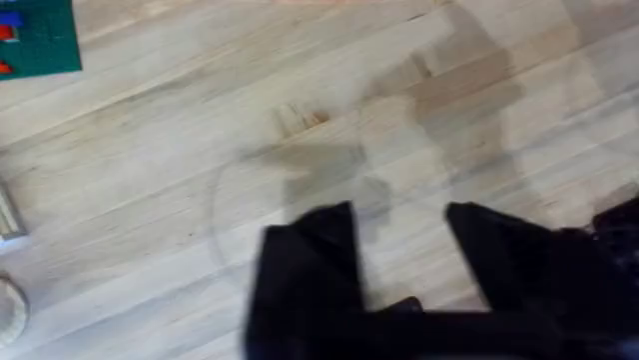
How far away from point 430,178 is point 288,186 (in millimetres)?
212

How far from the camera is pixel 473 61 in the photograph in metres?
0.54

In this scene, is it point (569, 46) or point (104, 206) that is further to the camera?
point (569, 46)

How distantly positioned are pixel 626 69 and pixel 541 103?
0.14 metres

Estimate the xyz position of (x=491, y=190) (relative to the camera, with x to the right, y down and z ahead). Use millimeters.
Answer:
(263, 10, 547)

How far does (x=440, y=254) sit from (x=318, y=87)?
1.007 ft

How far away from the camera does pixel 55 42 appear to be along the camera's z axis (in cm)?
50.2

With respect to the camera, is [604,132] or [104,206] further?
[604,132]

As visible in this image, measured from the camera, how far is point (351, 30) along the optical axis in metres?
0.53

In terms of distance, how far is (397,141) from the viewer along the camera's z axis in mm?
537

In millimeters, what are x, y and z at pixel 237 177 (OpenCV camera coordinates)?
(-114, -9, 524)

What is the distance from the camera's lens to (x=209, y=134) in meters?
0.52

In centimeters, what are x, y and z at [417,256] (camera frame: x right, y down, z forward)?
(15.1, 10.8, 54.3)

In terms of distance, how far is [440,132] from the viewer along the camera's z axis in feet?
1.77

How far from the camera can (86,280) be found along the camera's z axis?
20.24 inches

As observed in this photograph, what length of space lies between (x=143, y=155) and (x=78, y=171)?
0.09 meters

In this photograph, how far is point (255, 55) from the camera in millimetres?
522

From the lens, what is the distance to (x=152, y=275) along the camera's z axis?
520 mm

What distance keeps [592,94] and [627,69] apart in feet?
0.22

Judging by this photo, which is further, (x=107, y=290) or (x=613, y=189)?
(x=613, y=189)

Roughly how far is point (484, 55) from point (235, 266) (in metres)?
0.48
